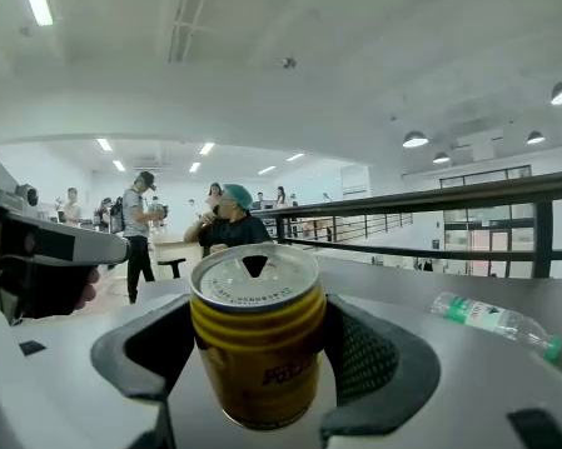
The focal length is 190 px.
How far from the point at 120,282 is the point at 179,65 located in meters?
3.552

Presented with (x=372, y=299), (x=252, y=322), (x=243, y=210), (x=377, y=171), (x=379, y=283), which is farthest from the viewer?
(x=377, y=171)

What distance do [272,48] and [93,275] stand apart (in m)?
3.541

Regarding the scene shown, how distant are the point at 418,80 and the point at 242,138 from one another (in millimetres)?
3813

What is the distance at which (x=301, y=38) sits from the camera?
83.30 inches

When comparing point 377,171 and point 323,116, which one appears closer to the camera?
point 323,116

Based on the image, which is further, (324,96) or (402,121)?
(402,121)

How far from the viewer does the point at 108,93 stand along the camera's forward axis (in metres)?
1.547

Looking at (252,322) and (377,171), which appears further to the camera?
(377,171)

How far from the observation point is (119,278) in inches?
99.26

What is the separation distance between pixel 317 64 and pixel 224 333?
3910 millimetres

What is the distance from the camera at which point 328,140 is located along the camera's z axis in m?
3.884

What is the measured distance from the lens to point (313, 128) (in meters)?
3.602

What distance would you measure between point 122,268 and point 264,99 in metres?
4.372

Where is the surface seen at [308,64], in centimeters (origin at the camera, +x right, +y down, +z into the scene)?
(56.0, -277.4, 265.0)

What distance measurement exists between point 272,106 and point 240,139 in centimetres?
90.9

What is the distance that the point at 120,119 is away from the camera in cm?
173.9

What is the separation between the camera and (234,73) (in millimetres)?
2522

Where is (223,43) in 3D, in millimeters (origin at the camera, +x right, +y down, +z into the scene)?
(-800, -2719, 2010)

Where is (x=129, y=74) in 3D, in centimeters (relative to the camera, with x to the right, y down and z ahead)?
(-208.5, -207.6, 165.0)

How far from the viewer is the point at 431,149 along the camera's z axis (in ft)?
15.966

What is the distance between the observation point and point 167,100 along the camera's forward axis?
205.6cm

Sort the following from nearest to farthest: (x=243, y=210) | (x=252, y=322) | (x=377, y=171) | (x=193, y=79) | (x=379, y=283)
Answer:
(x=252, y=322), (x=379, y=283), (x=243, y=210), (x=193, y=79), (x=377, y=171)
